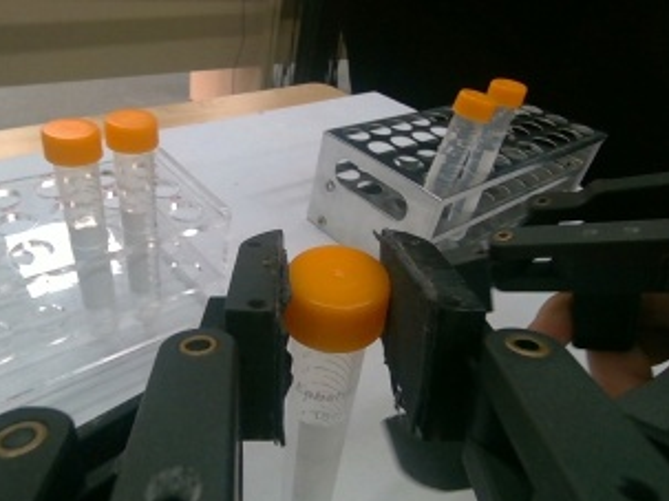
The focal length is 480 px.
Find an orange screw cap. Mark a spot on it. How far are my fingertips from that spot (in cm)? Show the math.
Where the fingertips would meet: pixel (325, 292), depth ≈ 11.2 cm
Orange screw cap: pixel (131, 124), depth ≈ 18.8 cm
Ahead = object depth - fingertip depth = 18.8 - 11.2 = 7.6 cm
Right of the fingertips ≈ -6.9 cm
Down from the fingertips ≈ -6.1 cm
Distance = √(ahead² + right² + down²) = √(7.6² + (-6.9)² + (-6.1)²) = 11.9 cm
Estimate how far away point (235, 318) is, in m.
0.077
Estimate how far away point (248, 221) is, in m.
0.362
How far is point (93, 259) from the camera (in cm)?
20.4
